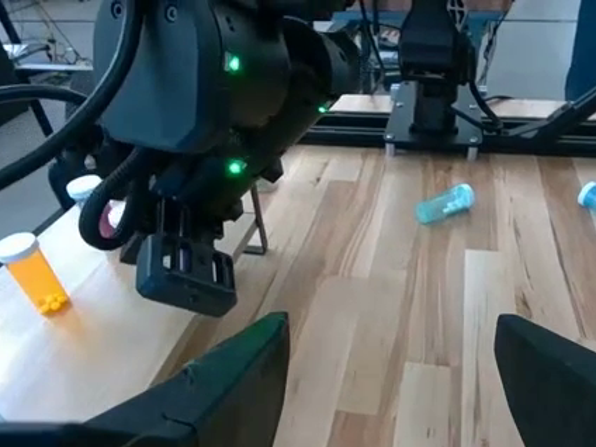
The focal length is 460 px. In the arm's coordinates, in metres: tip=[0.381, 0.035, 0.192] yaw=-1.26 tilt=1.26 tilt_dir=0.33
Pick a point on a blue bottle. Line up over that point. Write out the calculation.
Blue bottle: pixel (456, 201)
Where the gripper would land: below the picture
Offset right in the picture ≈ 0.080 m
Offset up in the picture ≈ 0.342 m
Picture right, in the arm's axes = (cos(yaw), sin(yaw)) = (cos(-1.26), sin(-1.26)) = (0.306, -0.952)
Picture up, in the arm's axes = (-sin(yaw), cos(yaw)) = (0.952, 0.306)
Move = offset right × picture right + offset up × picture up = 0.080 × (0.306, -0.952) + 0.342 × (0.952, 0.306) = (0.350, 0.028) m
New position = tip + move = (0.381, 0.035) + (0.350, 0.028) = (0.731, 0.063) m
Distance to move = √(0.350² + 0.028²) = 0.351 m
Lined up already (within 0.02 m)? 0.351 ≥ 0.02, so no
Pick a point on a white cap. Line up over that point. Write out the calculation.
White cap: pixel (17, 245)
Where the gripper would land: below the picture
Offset right in the picture ≈ -0.255 m
Offset up in the picture ≈ 0.177 m
Picture right, in the arm's axes = (cos(yaw), sin(yaw)) = (cos(-1.26), sin(-1.26)) = (0.306, -0.952)
Picture up, in the arm's axes = (-sin(yaw), cos(yaw)) = (0.952, 0.306)
Move = offset right × picture right + offset up × picture up = -0.255 × (0.306, -0.952) + 0.177 × (0.952, 0.306) = (0.090, 0.297) m
New position = tip + move = (0.381, 0.035) + (0.090, 0.297) = (0.471, 0.332) m
Distance to move = √(0.090² + 0.297²) = 0.310 m
Lined up already (within 0.02 m)? 0.310 ≥ 0.02, so no
